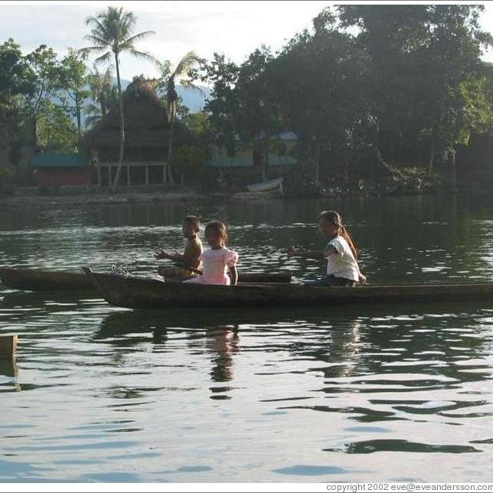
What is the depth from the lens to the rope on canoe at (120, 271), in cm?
1171.9
